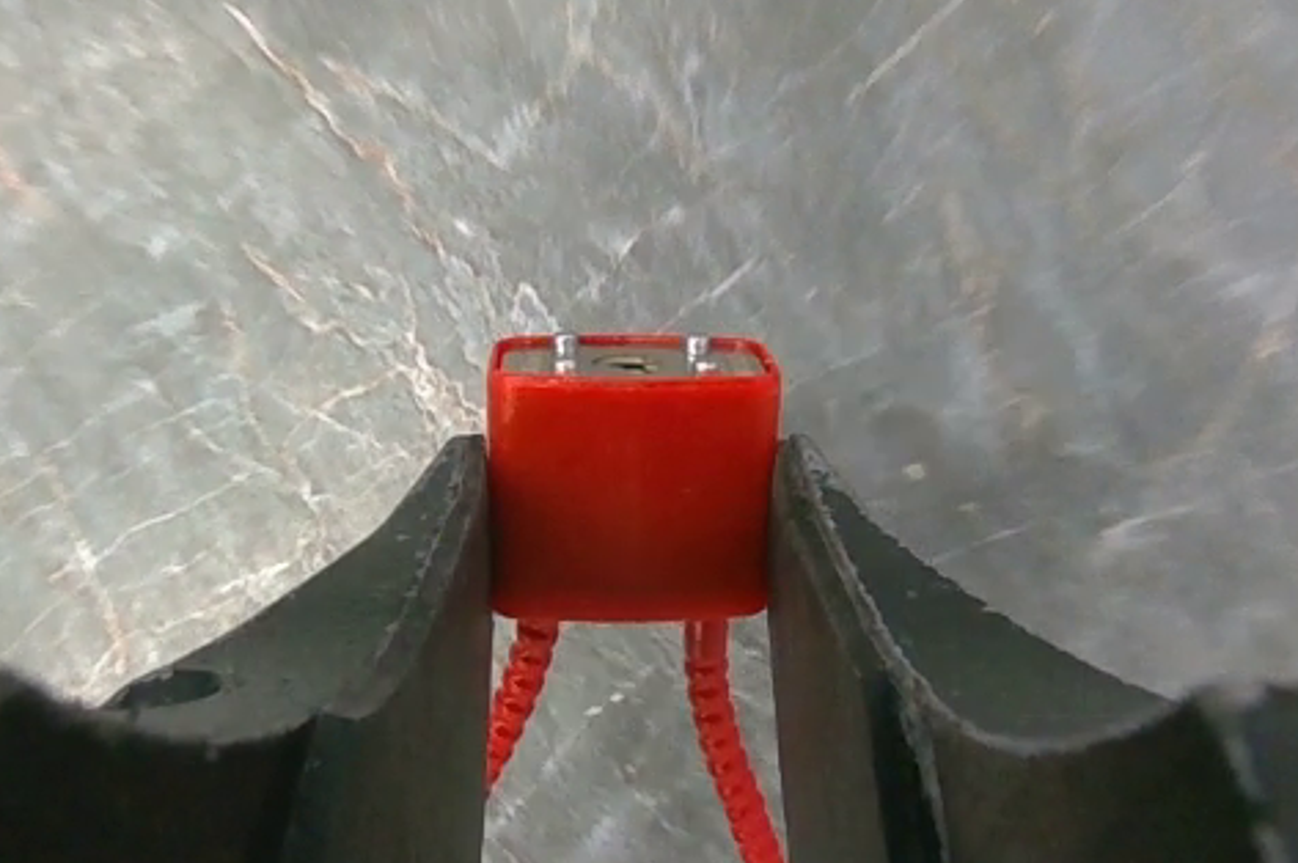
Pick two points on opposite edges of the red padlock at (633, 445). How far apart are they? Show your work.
Physical size ≈ 3.3 cm
Opposite edges: (633, 336), (633, 619)
Size in pixels = 619 - 336 = 283 px
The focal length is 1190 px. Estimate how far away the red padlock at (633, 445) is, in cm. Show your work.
Depth = focal length * physical size / size in pixels = 1190 * 3.3 / 283 = 13.9 cm
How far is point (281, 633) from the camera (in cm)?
8.6
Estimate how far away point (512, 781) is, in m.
0.212
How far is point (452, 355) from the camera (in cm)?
20.7
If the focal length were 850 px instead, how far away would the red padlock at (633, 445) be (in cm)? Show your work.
Depth = focal length * physical size / size in pixels = 850 * 3.3 / 283 = 9.9 cm
